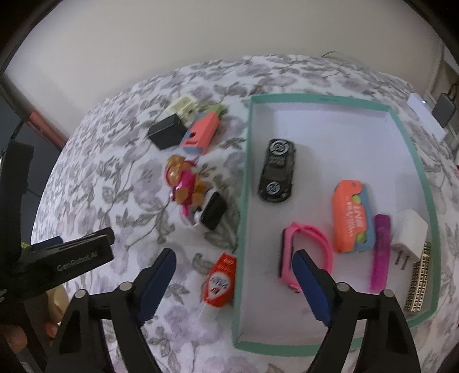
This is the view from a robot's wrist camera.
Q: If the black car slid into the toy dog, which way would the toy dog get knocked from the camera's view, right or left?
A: left
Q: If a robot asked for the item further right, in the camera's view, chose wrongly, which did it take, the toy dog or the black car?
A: the toy dog
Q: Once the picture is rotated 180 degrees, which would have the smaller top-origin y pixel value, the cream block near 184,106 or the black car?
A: the black car
